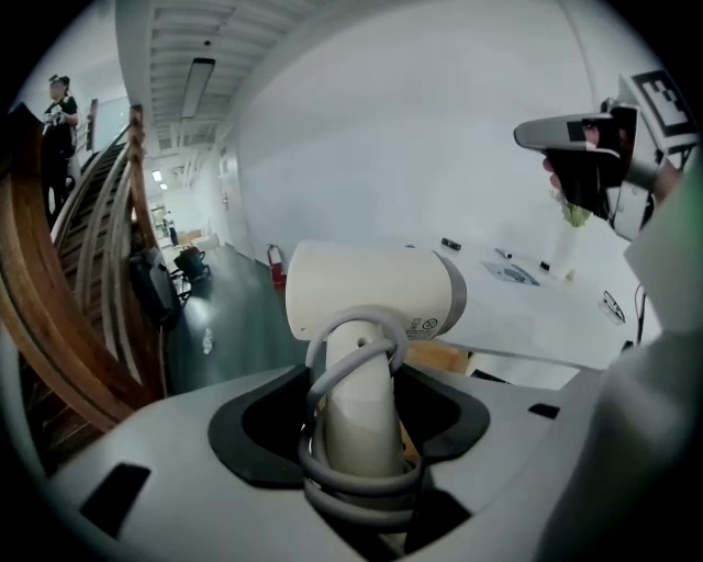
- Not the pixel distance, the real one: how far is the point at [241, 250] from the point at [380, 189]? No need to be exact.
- 2.83 m
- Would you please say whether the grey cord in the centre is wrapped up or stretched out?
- Wrapped around the handle
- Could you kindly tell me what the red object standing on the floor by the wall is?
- A fire extinguisher
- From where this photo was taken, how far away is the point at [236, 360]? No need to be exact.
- 0.93 m
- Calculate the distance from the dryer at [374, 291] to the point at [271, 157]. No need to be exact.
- 1.76 m
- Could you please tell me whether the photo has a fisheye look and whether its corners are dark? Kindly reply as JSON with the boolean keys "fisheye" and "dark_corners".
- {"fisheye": true, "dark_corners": true}
